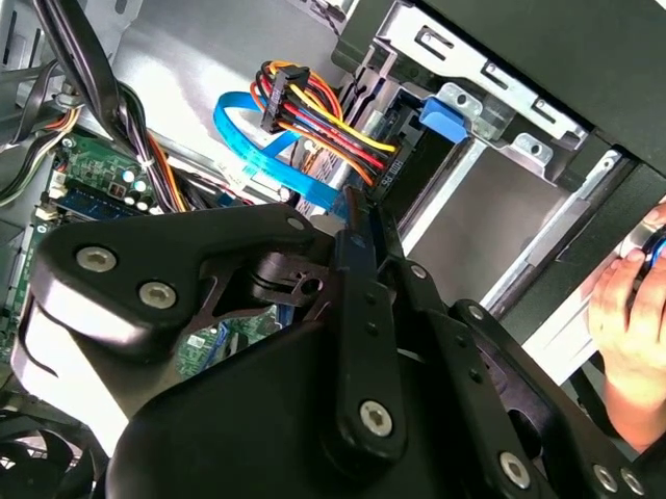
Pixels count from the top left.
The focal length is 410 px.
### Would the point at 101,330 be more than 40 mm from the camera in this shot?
Yes

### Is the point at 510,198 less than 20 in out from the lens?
Yes

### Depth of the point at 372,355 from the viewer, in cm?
~7.9 cm

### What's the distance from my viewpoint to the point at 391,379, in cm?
~7.6 cm

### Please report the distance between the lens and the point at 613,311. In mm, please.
~362 mm

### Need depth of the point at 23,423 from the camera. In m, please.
~0.316 m

